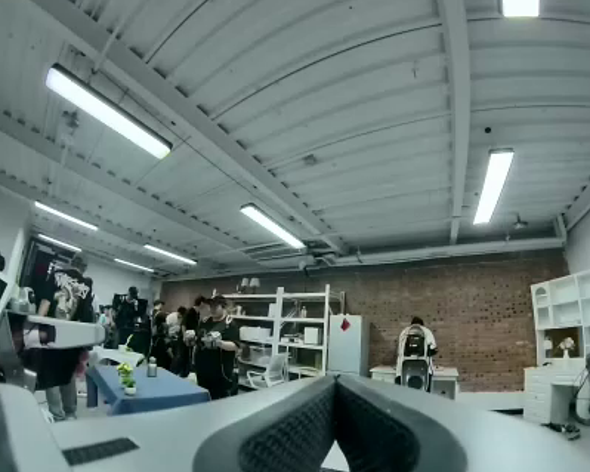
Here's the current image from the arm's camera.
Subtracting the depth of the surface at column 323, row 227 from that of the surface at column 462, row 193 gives -1.5 m.
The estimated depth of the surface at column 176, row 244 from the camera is 5.2 m.
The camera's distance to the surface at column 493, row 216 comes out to 2.4 m.
